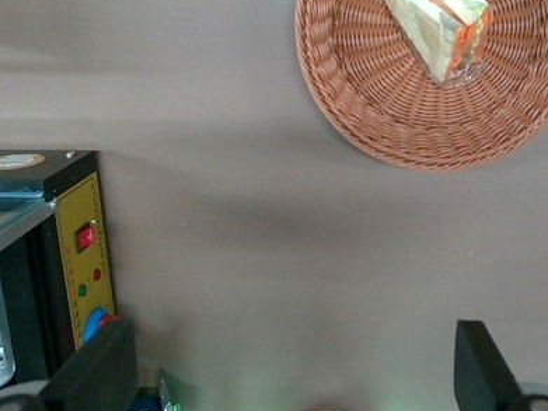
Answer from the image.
Q: If you swept your gaze across the photo from one side edge to the other, which edge, left or right, should you start from to reach the sandwich as late as possible?
A: left
Q: If every pixel's y were replaced by height minus y, which side would the sandwich land on, left or right?
A: right
